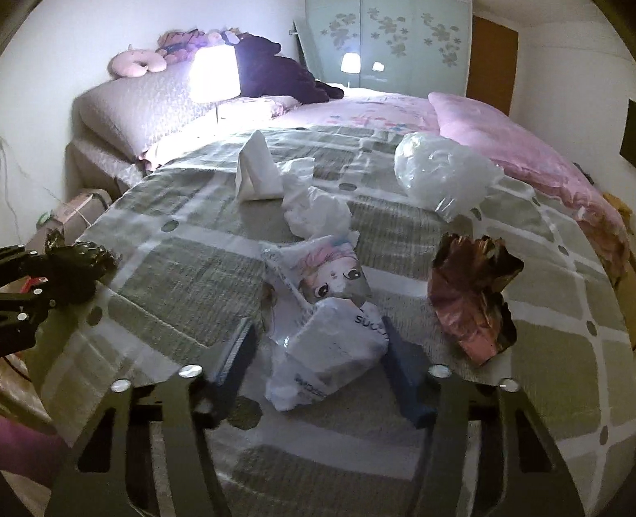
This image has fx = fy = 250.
<question>how far away is the surface at (390,239) from the camera in this shot
[A] 29.2 centimetres
[B] 17.5 centimetres
[C] 48.7 centimetres</question>
<answer>B</answer>
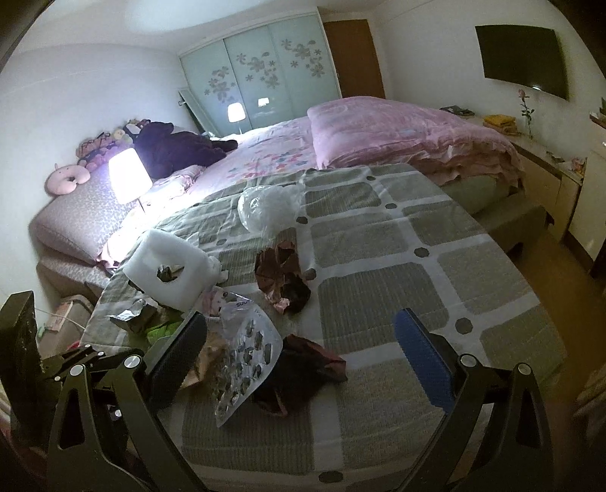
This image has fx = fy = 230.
<question>how far away is the surface at (297,324) from the camera in this shot
[A] 7.4 centimetres
[B] 32.8 centimetres
[C] 12.2 centimetres
[D] 20.0 centimetres</question>
<answer>D</answer>
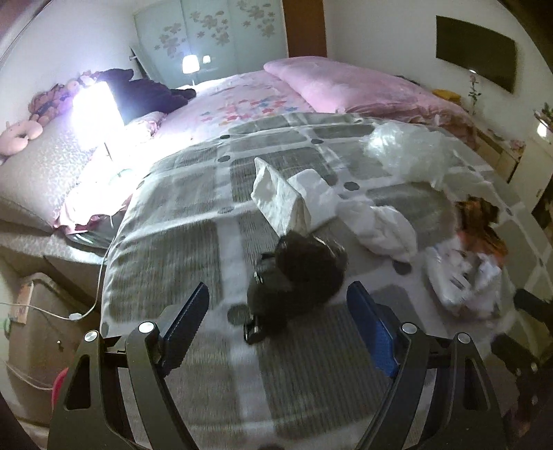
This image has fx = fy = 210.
<question>how far away is the surface at (341,118) from the camera in this shot
[A] 71.1 centimetres
[B] 17.4 centimetres
[C] 35.1 centimetres
[D] 8.6 centimetres</question>
<answer>C</answer>
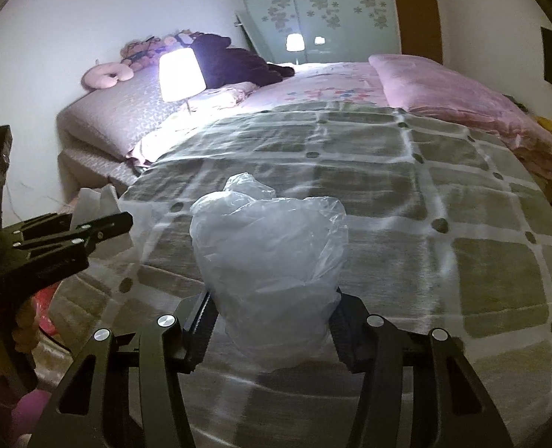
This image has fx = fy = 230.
<question>how far away is the surface at (427,202) from the camera in this shot
[A] 62.9 centimetres
[B] 17.3 centimetres
[C] 33.0 centimetres</question>
<answer>B</answer>
